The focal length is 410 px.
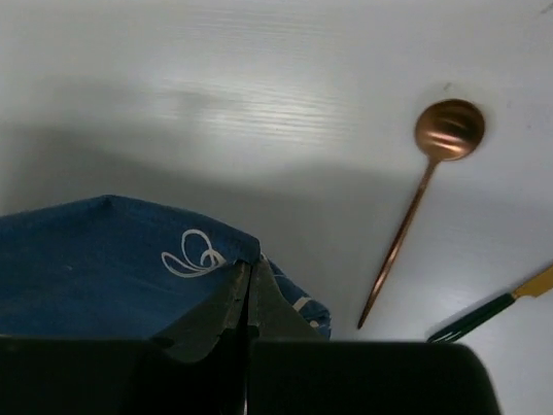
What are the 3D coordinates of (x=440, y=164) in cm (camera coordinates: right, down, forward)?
(13.2, -3.5, 32.9)

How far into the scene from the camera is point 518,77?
302 mm

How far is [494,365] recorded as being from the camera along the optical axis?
348 millimetres

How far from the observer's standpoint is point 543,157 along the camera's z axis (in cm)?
30.8

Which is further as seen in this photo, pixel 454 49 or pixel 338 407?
pixel 454 49

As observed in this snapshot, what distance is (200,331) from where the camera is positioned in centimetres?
8.2

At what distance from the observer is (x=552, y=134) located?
0.997 feet

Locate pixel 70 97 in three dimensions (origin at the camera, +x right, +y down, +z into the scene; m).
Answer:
(-0.208, -0.111, 0.404)

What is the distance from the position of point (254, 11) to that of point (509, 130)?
8.85 inches

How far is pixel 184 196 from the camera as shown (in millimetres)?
391

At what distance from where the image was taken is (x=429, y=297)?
35.2 cm

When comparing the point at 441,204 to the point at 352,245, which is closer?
the point at 441,204

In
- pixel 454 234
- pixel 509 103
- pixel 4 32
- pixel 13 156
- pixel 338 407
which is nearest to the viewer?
pixel 338 407

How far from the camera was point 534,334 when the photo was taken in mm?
335

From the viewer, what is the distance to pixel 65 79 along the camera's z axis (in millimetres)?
402

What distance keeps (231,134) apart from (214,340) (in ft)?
1.009

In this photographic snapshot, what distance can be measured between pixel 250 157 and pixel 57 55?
225mm

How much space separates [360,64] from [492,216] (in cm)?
16.2

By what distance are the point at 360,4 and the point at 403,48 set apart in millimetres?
48

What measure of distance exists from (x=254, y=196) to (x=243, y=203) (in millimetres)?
13

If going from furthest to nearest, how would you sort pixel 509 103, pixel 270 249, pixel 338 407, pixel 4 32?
pixel 4 32
pixel 270 249
pixel 509 103
pixel 338 407

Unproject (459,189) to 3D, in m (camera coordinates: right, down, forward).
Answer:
(0.148, -0.014, 0.328)

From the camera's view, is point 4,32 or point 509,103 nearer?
point 509,103
